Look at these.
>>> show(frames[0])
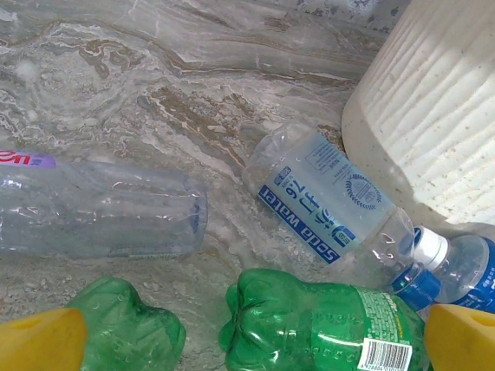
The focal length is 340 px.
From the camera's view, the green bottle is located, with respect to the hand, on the right.
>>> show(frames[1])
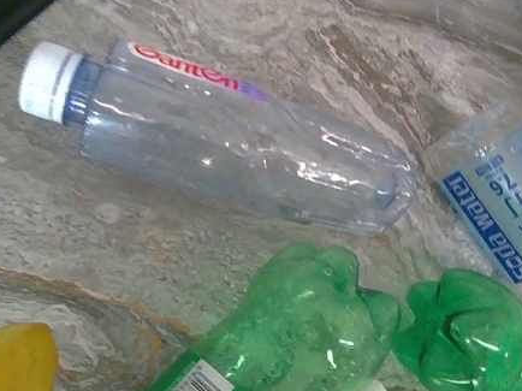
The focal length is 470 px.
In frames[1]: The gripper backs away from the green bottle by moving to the left.
